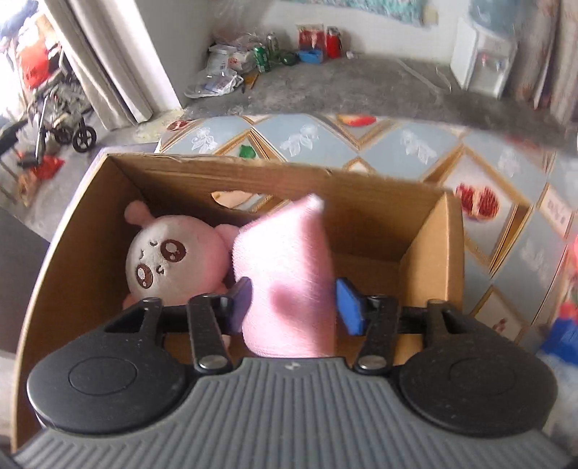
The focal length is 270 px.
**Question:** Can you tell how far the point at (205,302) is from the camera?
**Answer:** 3.4 inches

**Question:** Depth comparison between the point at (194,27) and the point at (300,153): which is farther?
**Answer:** the point at (194,27)

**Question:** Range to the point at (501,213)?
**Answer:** 10.6 inches

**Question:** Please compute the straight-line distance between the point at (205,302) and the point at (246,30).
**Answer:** 74.0 inches

